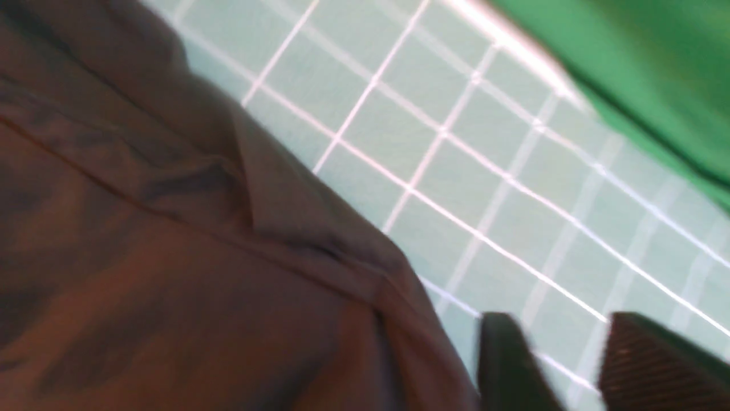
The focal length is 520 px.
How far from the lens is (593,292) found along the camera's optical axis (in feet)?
0.993

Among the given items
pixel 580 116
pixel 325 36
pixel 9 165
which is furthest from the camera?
pixel 580 116

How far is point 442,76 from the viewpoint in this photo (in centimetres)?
29.2

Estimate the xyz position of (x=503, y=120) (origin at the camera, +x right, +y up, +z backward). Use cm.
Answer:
(7.4, 5.5, -30.1)

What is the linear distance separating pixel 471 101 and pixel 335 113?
0.264ft

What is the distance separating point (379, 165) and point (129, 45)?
131 millimetres

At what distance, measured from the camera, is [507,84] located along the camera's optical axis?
30.4 centimetres

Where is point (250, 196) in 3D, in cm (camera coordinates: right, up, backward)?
(-5.8, 0.9, -24.1)

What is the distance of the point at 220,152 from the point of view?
24.8 cm

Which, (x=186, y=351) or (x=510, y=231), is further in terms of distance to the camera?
(x=510, y=231)

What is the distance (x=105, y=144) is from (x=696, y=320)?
0.345m

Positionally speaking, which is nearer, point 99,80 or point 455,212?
point 99,80

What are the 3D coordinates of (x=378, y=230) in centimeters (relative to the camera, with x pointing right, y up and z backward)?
(0.2, -0.8, -26.0)

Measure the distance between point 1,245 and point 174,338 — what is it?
0.268ft

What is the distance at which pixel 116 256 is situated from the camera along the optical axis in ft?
0.758

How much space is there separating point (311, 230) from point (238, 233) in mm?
35

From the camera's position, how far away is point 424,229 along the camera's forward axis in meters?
0.277

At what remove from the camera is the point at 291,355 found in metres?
0.244

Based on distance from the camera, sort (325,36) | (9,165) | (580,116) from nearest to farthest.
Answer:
(9,165)
(325,36)
(580,116)

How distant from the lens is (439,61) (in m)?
0.293

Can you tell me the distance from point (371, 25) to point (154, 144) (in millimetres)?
129

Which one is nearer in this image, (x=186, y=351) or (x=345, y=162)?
(x=186, y=351)

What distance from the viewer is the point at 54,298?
22.2 cm
